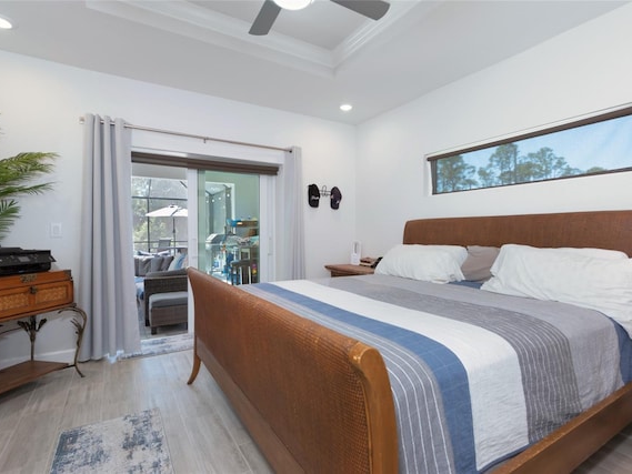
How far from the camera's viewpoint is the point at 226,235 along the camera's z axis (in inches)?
153

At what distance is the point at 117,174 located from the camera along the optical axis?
2.96m

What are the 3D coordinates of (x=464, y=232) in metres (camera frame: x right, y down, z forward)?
(1.35, -0.04, 2.86)

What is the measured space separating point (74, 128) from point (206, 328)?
2.20 metres

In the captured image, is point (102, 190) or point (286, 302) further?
point (102, 190)

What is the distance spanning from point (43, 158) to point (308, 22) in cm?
248

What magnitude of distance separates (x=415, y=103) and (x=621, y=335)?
2819 mm

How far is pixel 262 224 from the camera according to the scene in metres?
4.08

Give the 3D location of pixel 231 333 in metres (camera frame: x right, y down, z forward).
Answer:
(-0.44, 0.51, 1.71)

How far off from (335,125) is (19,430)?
4055 millimetres

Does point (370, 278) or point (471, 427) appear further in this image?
point (370, 278)

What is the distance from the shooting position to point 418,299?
1.90 m

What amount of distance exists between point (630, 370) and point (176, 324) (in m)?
4.23

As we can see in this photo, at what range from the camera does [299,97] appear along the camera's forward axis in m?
3.52

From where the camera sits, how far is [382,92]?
335cm

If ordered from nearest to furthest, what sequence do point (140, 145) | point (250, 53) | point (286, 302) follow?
point (286, 302) < point (250, 53) < point (140, 145)

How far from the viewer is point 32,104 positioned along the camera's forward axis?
9.20 ft

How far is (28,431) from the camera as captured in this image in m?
1.94

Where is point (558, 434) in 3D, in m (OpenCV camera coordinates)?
(0.91, 0.74, 1.17)

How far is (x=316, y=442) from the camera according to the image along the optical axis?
100cm

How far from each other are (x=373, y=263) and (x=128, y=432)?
265 centimetres

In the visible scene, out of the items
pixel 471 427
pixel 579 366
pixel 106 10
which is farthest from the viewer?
pixel 106 10
